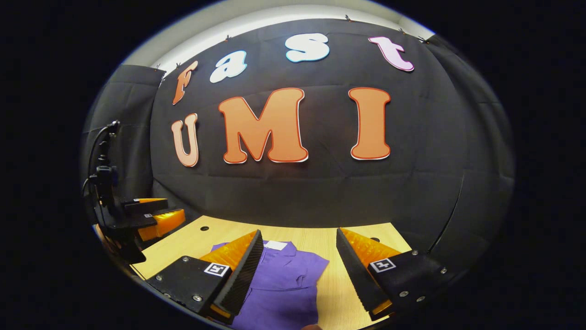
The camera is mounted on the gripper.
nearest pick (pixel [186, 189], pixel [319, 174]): pixel [319, 174]
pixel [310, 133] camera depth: 51cm
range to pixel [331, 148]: 51cm
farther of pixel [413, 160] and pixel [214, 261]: pixel [413, 160]
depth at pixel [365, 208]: 58cm
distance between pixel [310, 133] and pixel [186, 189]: 81cm
